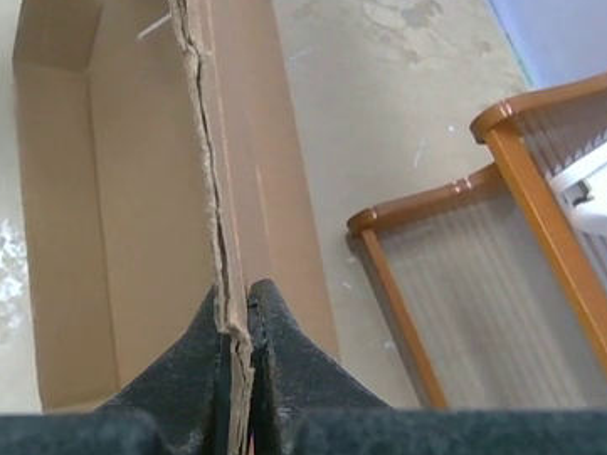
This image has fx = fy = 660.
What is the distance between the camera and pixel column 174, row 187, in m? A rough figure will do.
around 0.42 m
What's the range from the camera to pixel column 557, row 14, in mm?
around 617 mm
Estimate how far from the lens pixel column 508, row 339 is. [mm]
around 532 mm
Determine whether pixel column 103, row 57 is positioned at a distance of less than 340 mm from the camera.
no
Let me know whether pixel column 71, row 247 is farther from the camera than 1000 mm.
no
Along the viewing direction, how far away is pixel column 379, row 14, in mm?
around 633 mm
